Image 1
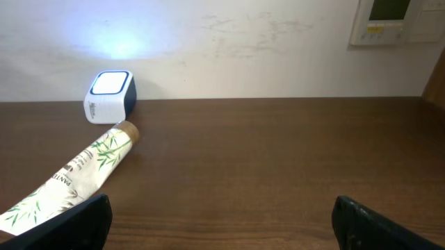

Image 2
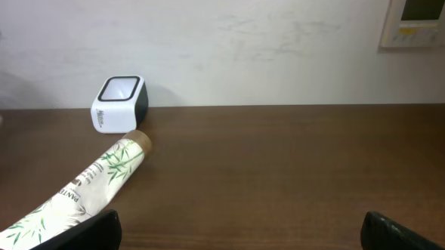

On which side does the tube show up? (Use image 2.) Left
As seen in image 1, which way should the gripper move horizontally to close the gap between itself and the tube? Left
